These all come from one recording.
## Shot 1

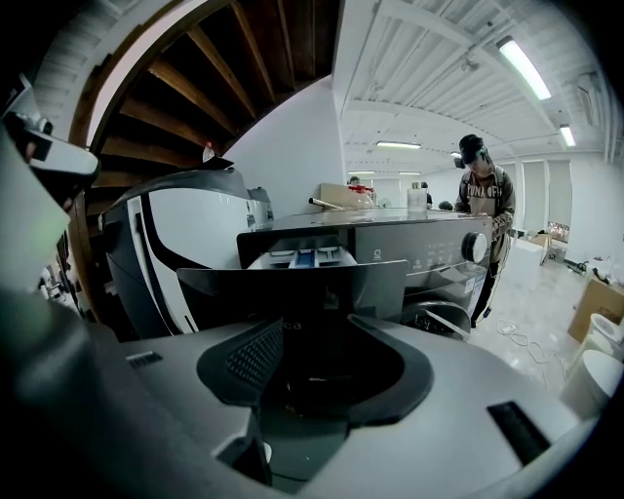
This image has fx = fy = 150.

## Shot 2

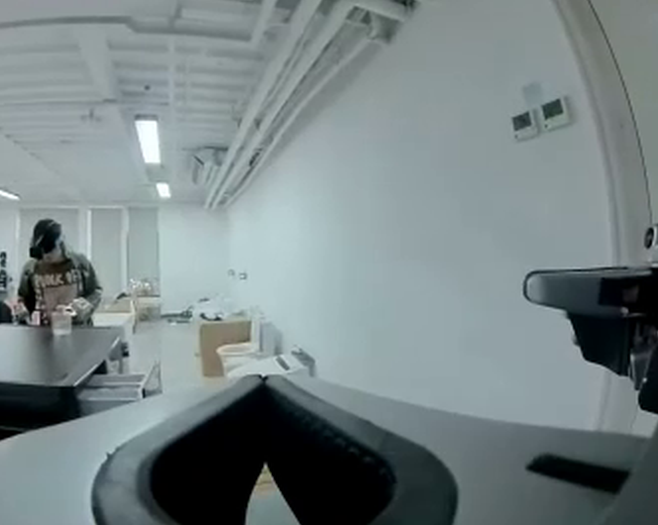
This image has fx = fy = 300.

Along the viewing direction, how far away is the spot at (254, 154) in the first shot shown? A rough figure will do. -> Looks like 1.4 metres.
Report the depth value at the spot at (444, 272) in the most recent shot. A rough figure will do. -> About 1.3 metres from the camera.
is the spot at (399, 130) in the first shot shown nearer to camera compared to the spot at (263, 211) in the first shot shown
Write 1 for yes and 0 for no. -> 0
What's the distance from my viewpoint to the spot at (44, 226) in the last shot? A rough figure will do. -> The spot at (44, 226) in the last shot sits about 1.3 metres away.
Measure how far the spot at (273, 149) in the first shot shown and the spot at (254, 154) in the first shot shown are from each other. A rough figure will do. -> It's about 0.2 metres.
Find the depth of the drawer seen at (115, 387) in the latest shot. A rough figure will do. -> Roughly 0.6 metres from the viewpoint.
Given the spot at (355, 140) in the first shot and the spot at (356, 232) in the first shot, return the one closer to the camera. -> The spot at (356, 232) in the first shot, by the look of it.
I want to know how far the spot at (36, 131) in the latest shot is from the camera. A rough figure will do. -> Its depth is about 2.2 metres.
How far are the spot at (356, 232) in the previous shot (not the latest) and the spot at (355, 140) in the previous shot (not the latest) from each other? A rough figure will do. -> Estimated: 4.2 metres.
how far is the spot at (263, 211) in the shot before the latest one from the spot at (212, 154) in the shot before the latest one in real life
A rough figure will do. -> About 0.6 metres, straight-line.
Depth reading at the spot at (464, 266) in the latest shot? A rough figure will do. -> It's roughly 1.2 metres from the lens.
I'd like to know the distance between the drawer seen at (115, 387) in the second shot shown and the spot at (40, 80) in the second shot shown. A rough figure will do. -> They're about 2.7 metres apart.
